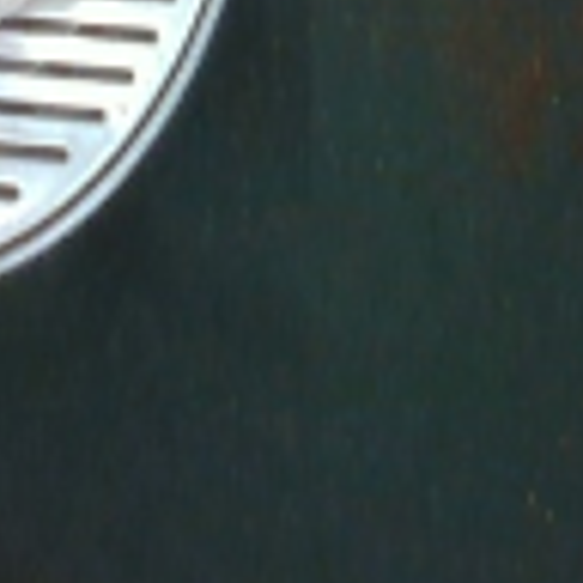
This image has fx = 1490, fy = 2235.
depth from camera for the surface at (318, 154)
Depth: 323 millimeters.
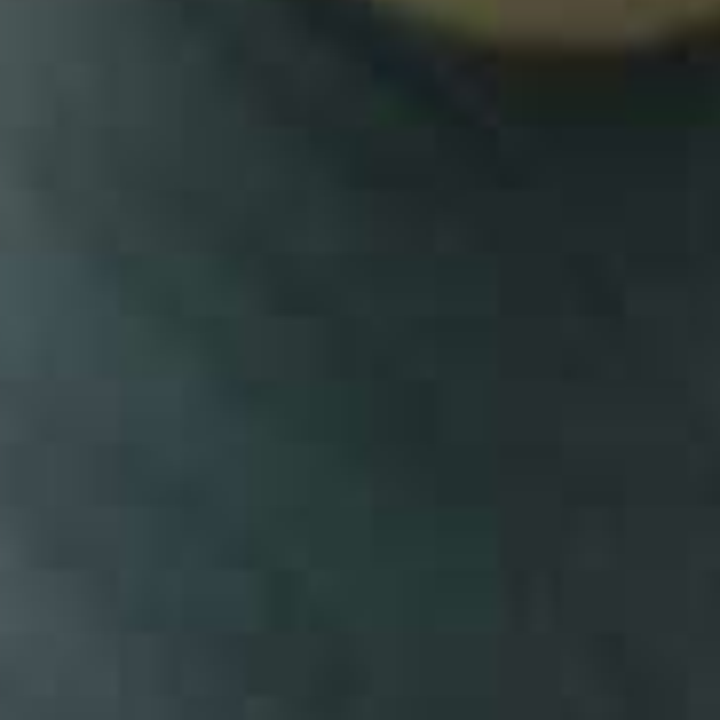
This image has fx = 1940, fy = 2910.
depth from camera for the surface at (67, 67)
Depth: 107 millimeters.
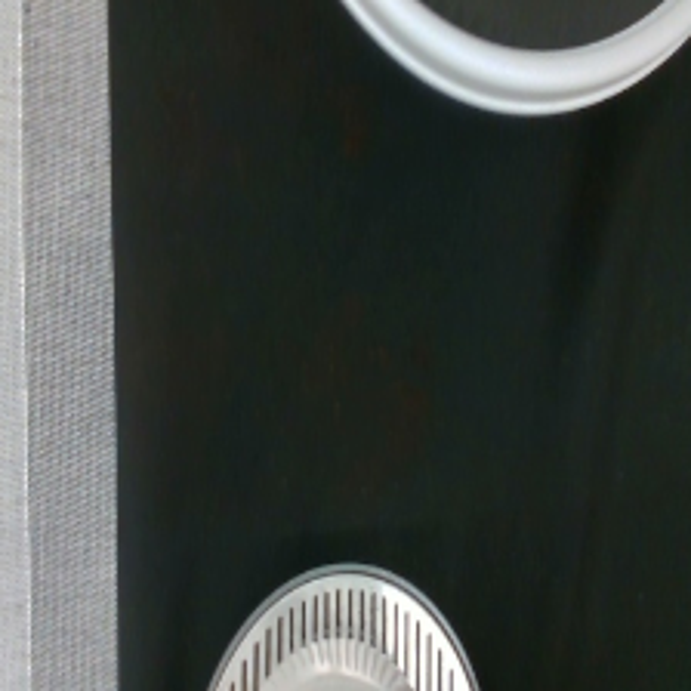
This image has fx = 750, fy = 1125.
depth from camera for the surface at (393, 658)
Depth: 373 millimeters.
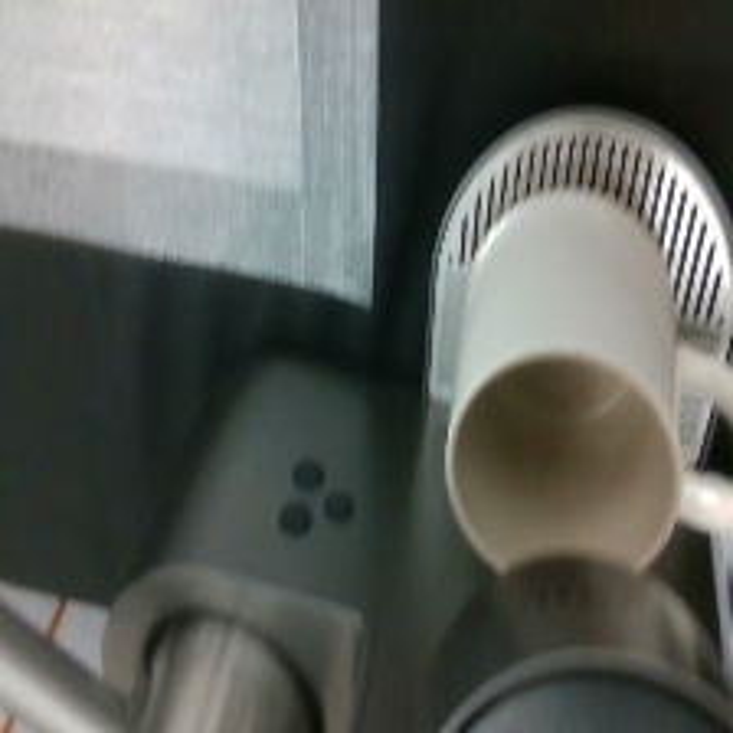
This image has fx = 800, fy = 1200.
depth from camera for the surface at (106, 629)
Depth: 402 millimeters.
